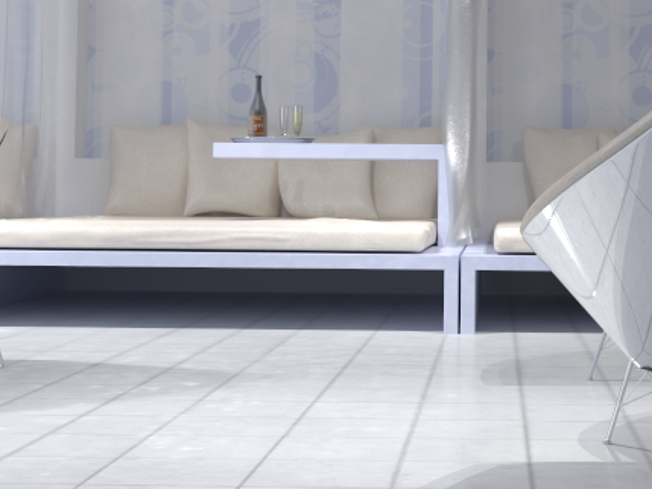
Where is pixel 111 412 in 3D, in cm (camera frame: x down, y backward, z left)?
(40, -339, 51)

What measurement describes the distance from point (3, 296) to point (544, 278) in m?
2.70

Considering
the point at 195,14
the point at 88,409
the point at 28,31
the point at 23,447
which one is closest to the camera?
the point at 23,447

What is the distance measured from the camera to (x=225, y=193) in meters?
7.08

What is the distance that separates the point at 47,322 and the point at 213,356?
1.35m

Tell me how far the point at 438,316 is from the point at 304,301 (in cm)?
100

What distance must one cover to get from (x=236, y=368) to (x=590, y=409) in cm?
124

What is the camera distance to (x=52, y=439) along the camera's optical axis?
119 inches

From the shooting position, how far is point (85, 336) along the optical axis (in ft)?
16.8

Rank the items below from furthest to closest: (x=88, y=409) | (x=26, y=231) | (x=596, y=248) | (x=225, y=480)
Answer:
(x=26, y=231) > (x=88, y=409) > (x=225, y=480) > (x=596, y=248)

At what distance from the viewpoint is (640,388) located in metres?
3.73

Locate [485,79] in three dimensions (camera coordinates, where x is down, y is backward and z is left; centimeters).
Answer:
(-88, -709, -85)

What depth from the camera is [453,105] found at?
5.22 m

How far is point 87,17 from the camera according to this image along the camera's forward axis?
296 inches

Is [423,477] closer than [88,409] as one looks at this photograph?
Yes

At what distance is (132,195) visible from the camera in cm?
717

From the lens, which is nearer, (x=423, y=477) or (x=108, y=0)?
(x=423, y=477)

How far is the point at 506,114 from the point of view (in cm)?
728

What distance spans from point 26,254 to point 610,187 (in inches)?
135

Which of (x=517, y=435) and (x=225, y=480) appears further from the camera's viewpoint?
(x=517, y=435)

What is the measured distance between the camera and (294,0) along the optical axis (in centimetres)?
740

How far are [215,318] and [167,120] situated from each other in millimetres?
2018

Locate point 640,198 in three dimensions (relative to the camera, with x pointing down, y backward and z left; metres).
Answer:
(-0.08, -2.29, -0.54)
